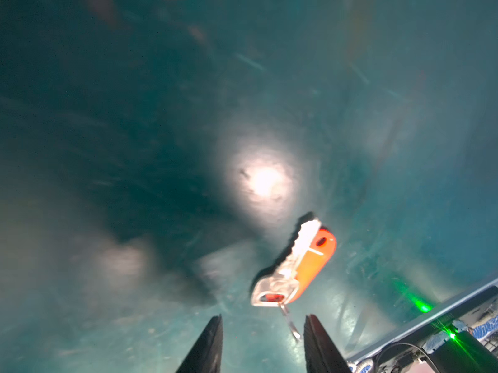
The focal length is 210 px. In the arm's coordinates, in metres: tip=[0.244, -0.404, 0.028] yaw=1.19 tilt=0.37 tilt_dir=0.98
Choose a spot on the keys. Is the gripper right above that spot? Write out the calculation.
Keys: at (294, 268)
Going straight down, the gripper lands at: (248, 296)
Gap right in the image ≈ 0.025 m
Gap up in the image ≈ 0.011 m
Image right, in the arm's axes = (cos(yaw), sin(yaw)) = (cos(1.19), sin(1.19)) = (0.372, 0.928)
Image up, in the arm's axes = (-sin(yaw), cos(yaw)) = (-0.928, 0.372)
Move = gap right × image right + gap up × image up = 0.025 × (0.372, 0.928) + 0.011 × (-0.928, 0.372) = (-0.001, 0.027) m
New position = tip + move = (0.244, -0.404) + (-0.001, 0.027) = (0.243, -0.377) m
Distance to move = √((-0.001)² + 0.027²) = 0.027 m
Lined up (within 0.02 m)? 0.027 ≥ 0.02, so no
